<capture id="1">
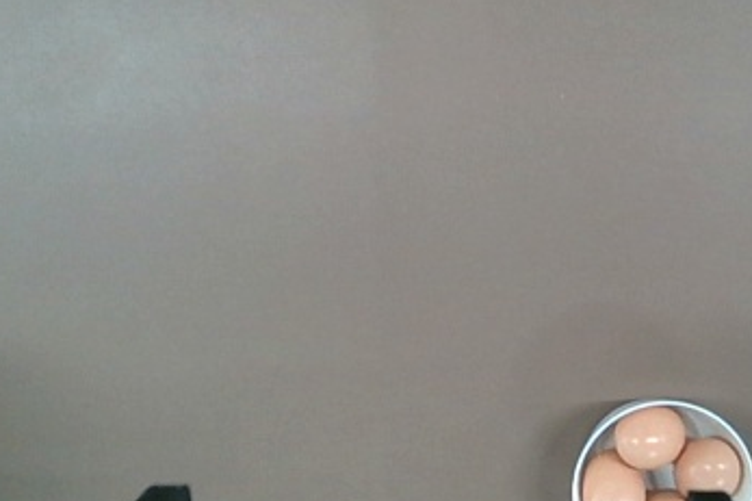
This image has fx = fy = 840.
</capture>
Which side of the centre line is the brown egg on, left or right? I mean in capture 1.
Right
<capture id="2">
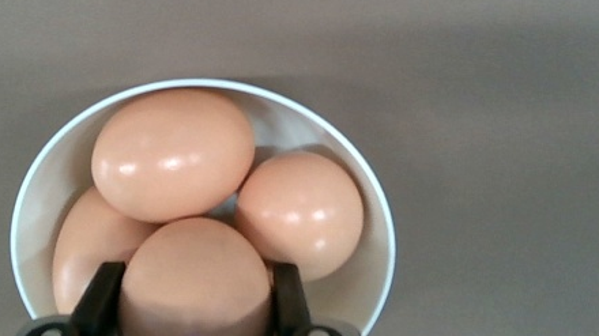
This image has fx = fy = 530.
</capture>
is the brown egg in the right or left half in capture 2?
Left
